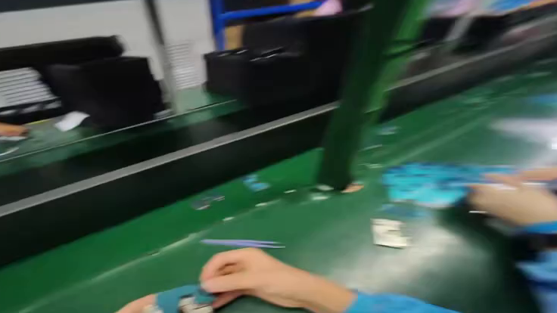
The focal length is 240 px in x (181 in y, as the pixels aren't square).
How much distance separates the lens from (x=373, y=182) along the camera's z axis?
1.853ft

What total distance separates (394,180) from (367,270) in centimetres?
28.1

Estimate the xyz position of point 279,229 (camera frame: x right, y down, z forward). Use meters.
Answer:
(0.001, 0.167, 0.410)

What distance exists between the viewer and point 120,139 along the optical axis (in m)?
0.786

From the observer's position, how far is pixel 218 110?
110.3 cm

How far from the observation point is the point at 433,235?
438 millimetres

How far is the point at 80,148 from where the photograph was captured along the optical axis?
2.409ft

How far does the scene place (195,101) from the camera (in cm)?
117.9

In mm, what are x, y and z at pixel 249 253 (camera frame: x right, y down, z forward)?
(-34, 157, 276)

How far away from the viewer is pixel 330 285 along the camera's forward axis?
272 millimetres

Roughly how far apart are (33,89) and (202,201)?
1.804 meters

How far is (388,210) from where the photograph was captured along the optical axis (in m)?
0.480

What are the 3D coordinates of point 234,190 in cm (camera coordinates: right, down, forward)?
(-9.2, 9.3, 49.7)

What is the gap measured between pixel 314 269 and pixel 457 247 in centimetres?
22.1

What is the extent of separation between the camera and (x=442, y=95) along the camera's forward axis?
1804 mm
